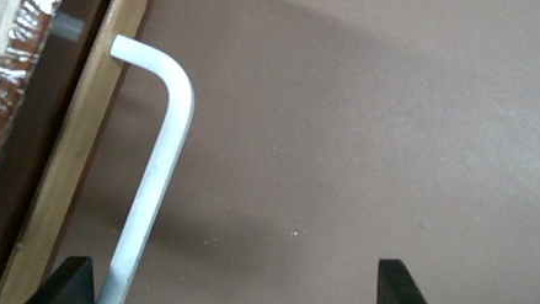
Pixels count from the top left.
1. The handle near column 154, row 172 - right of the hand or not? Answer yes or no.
no
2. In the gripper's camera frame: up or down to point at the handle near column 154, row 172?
Shift up.
